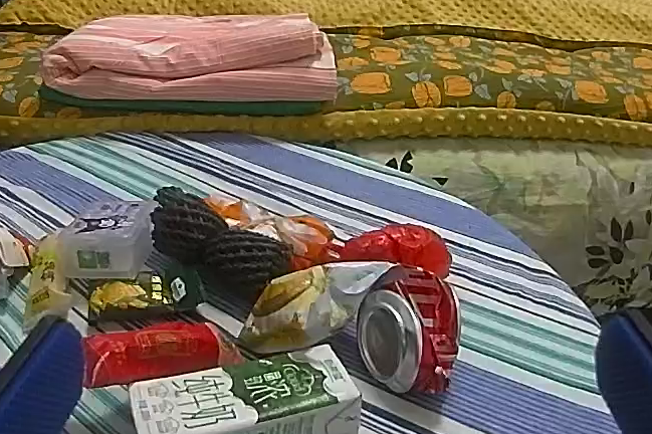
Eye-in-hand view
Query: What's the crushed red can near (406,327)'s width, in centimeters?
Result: I'd say 6.3 centimeters.
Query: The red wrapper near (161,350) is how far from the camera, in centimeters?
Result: I'd estimate 32.6 centimeters.
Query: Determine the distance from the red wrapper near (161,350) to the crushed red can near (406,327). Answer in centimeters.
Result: About 14.2 centimeters, straight-line.
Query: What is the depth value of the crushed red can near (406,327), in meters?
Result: 0.352 meters or so.
